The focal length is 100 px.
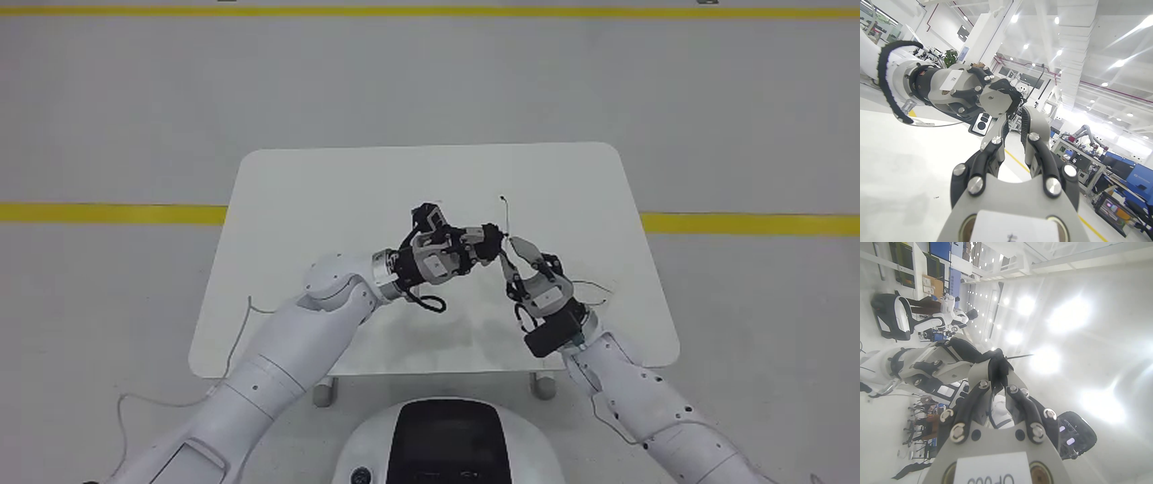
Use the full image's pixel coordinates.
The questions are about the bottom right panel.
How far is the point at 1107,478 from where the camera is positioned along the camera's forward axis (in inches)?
142.16

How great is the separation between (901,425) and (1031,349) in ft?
19.054

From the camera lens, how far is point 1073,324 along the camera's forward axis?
4582 millimetres

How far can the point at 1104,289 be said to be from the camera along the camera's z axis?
4.069 meters

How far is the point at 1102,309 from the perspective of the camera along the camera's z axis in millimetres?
4036

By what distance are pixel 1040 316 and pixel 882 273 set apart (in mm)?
5758

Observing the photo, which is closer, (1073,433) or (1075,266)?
(1073,433)

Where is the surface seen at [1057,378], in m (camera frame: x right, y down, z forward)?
(2.633, 0.781, 4.791)

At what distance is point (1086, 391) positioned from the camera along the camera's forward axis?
409.3cm

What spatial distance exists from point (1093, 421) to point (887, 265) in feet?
21.270

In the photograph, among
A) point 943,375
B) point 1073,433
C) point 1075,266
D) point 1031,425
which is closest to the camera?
point 1031,425

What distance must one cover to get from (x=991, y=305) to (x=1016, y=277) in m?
2.361

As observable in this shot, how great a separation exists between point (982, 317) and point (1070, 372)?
7.185 meters

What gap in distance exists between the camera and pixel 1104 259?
158.87 inches

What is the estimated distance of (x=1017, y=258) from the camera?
5832 mm

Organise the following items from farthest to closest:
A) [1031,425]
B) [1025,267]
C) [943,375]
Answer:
[1025,267] → [943,375] → [1031,425]

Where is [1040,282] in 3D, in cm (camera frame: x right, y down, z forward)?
(225.1, -453.2, 577.3)

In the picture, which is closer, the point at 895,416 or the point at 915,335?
the point at 895,416

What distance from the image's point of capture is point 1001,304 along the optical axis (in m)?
7.353

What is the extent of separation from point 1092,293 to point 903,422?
8041 mm

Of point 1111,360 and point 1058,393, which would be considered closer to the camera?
point 1111,360

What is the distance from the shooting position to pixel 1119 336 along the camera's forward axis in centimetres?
363.9

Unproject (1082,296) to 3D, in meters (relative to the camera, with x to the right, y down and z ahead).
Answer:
(3.582, -2.906, 4.513)
